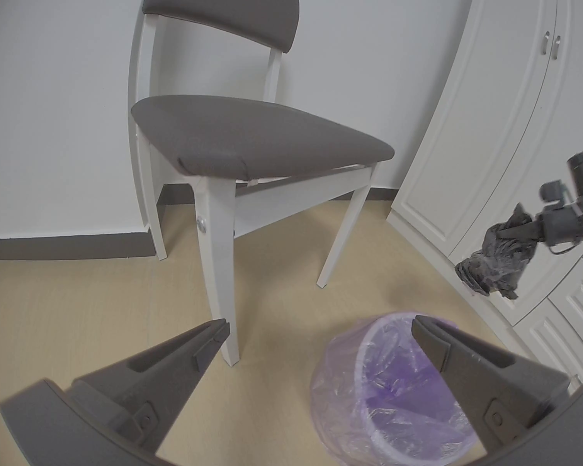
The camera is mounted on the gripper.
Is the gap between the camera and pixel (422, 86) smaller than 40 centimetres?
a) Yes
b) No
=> b
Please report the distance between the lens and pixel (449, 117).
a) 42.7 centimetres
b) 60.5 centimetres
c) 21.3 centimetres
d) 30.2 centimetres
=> b
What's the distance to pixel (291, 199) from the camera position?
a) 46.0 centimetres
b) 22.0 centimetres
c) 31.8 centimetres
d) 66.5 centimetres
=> b
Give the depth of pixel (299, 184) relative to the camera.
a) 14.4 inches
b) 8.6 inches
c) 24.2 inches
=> b
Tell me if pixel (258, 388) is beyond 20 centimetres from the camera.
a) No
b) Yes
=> b
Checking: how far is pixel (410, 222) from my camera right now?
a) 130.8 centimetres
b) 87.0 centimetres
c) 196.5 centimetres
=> b
